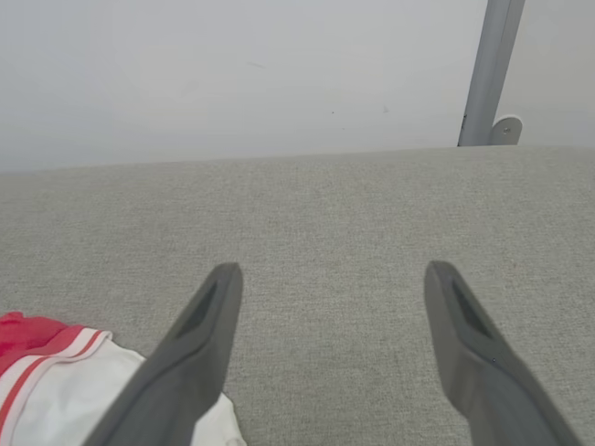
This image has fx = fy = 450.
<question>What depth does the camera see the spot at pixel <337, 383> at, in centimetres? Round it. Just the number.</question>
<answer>25</answer>
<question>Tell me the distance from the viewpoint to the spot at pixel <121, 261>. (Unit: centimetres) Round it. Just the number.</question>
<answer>32</answer>
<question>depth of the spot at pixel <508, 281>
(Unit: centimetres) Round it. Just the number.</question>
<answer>29</answer>
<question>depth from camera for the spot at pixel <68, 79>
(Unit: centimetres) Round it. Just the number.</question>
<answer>51</answer>
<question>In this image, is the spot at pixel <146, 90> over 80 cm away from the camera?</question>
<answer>no</answer>
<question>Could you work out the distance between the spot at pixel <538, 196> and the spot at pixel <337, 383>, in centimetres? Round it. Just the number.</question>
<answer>23</answer>
